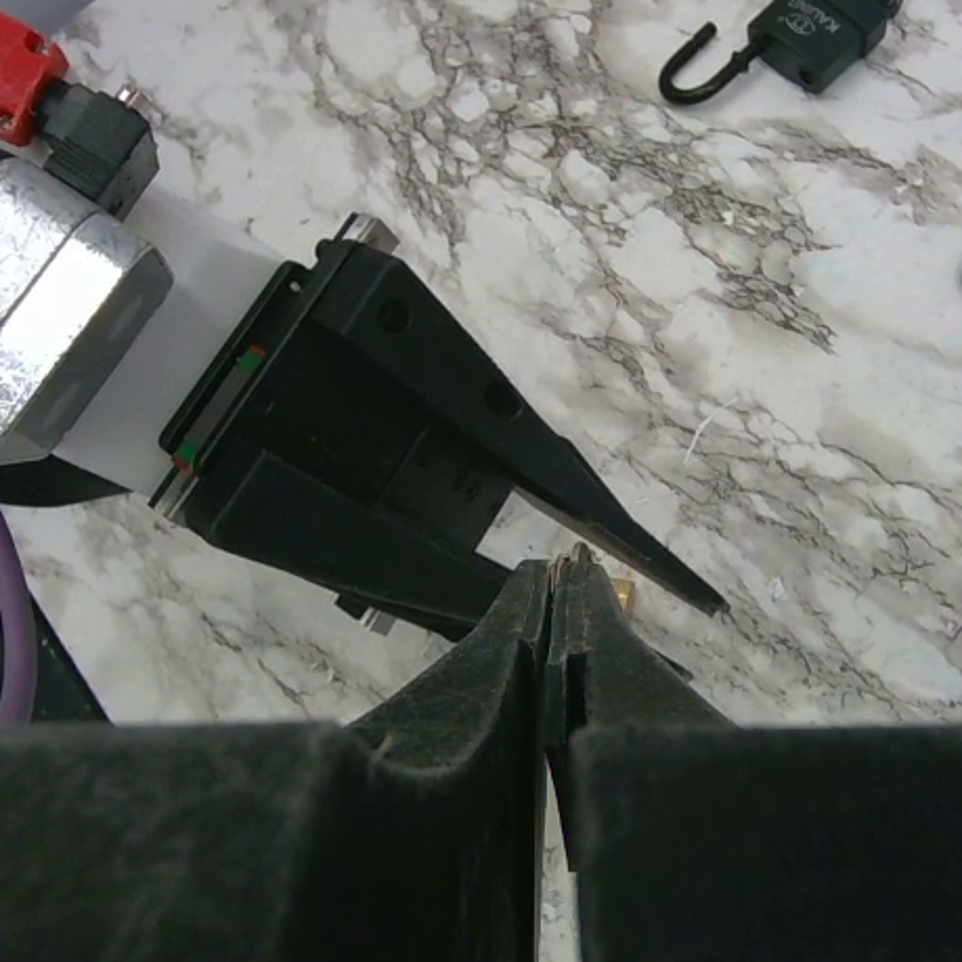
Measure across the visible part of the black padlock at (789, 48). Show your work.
Actual size ~ 5.0 cm
Opposite edges: (767, 8), (814, 90)
Size in pixels = sqrt((814 - 767)**2 + (90 - 8)**2) = 95 px
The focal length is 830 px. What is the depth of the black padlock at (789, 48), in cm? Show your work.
Distance = focal length * actual size / size in pixels = 830 * 5.0 / 95 = 43.7 cm
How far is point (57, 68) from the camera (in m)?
0.131
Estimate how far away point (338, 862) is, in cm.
3.2
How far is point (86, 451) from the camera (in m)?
0.162
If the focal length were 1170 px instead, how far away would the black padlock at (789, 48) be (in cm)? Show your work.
Distance = focal length * actual size / size in pixels = 1170 * 5.0 / 95 = 61.6 cm
